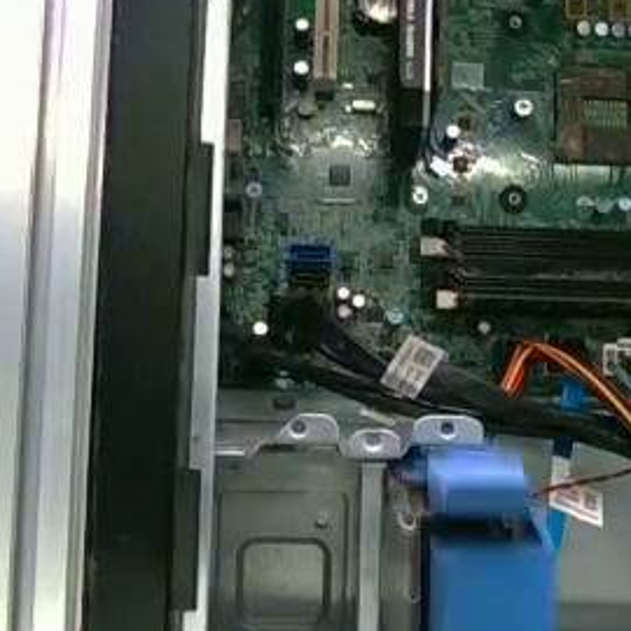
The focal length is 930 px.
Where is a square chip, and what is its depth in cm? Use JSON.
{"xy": [606, 103], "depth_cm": 38.7}
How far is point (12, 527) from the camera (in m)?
0.368
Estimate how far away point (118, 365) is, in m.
0.207
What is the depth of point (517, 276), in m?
0.367
